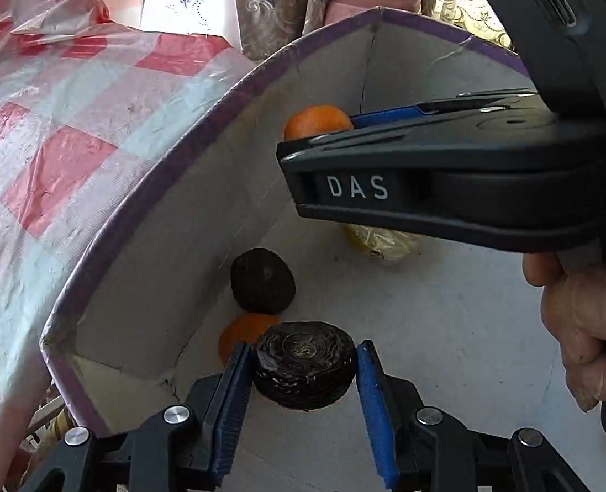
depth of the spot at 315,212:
0.094 m
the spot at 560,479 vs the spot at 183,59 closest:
the spot at 560,479
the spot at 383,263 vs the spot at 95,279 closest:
the spot at 95,279
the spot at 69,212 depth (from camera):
0.118 m
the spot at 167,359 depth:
0.180 m
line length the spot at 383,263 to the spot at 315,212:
0.147 m
